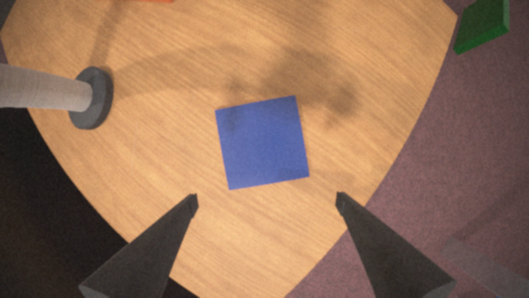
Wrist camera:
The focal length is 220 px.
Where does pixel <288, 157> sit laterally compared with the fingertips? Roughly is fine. right 2cm
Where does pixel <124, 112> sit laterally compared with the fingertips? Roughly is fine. left 18cm
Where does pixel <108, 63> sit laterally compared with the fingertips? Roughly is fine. left 22cm
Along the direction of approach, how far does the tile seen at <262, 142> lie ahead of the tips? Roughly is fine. about 10cm
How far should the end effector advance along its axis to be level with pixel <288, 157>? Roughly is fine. about 9cm
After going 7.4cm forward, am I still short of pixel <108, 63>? yes
